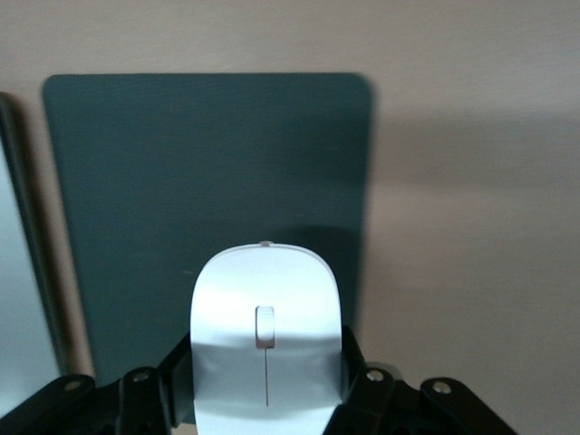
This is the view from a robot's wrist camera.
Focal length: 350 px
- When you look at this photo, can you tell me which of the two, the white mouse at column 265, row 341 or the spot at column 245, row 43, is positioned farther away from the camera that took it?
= spot at column 245, row 43
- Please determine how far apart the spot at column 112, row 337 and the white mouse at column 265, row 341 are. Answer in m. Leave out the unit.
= 0.128
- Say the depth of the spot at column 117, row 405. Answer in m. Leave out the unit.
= 0.105
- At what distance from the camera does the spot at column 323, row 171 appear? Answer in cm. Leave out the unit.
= 16.2
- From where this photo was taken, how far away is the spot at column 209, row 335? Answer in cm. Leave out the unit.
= 12.6
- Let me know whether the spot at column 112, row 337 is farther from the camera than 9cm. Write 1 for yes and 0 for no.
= 1
